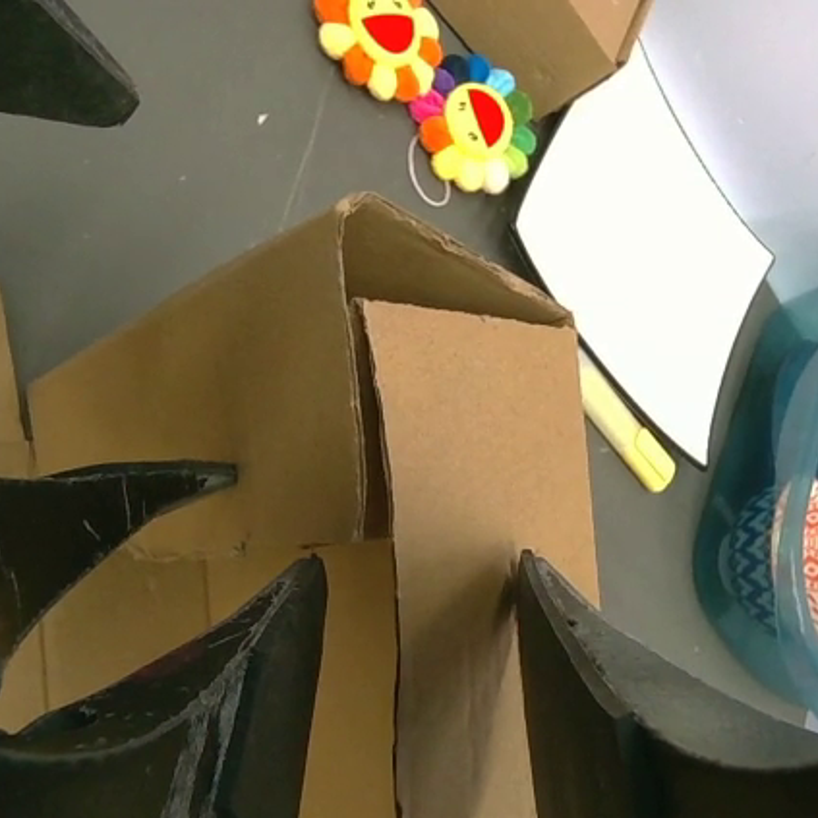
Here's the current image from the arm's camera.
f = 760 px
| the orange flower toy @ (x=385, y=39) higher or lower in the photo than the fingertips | higher |
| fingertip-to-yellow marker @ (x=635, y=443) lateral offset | 4.9 inches right |
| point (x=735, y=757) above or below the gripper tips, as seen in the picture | below |
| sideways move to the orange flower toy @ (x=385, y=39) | 0.8 inches left |
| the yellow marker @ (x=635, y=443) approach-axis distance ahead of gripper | 9.1 inches |
